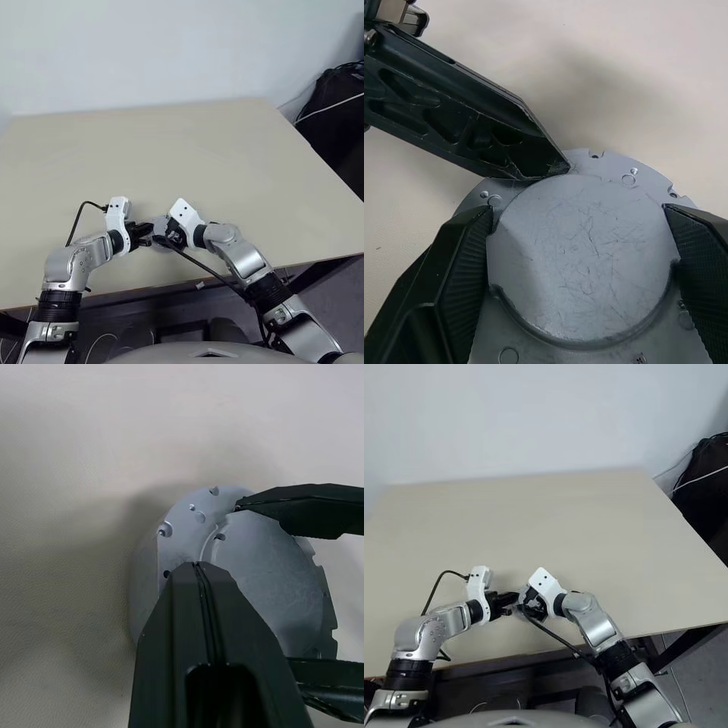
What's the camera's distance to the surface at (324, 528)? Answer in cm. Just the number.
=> 13.8
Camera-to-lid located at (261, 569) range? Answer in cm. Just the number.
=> 12.3
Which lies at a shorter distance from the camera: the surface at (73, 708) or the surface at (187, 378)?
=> surface at (73, 708)
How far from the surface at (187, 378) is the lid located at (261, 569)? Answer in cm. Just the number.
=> 14.0
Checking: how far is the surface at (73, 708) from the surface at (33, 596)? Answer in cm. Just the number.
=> 4.1
